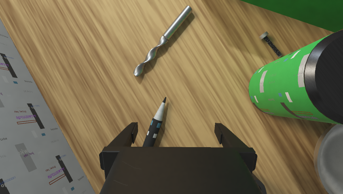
the bolt at 270,43 range from camera (centimetres) = 24.0
farther from viewpoint the can at 303,83 vs the marker at 155,126 = marker
the surface at 29,155 camera range (centimetres) = 47.8
depth of the surface at 312,30 (centimetres) = 24.4
real distance the bolt at 270,43 to the marker at 155,126 (centimetres) = 17.9
true distance the can at 303,83 to the surface at 104,115 (centimetres) = 22.5
the surface at 104,115 depth from viewpoint (centimetres) = 25.9
